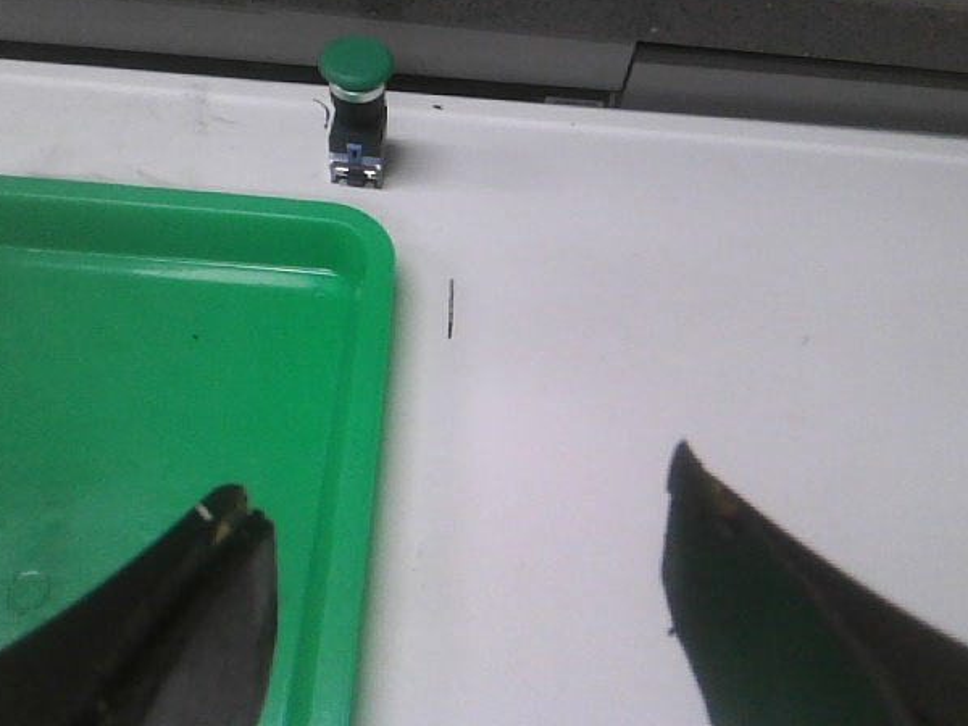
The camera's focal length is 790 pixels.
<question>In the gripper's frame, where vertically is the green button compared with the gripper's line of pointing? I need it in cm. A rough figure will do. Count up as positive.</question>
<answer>5</answer>
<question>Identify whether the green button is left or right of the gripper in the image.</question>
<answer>left</answer>
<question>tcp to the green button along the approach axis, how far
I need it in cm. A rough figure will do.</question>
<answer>32</answer>
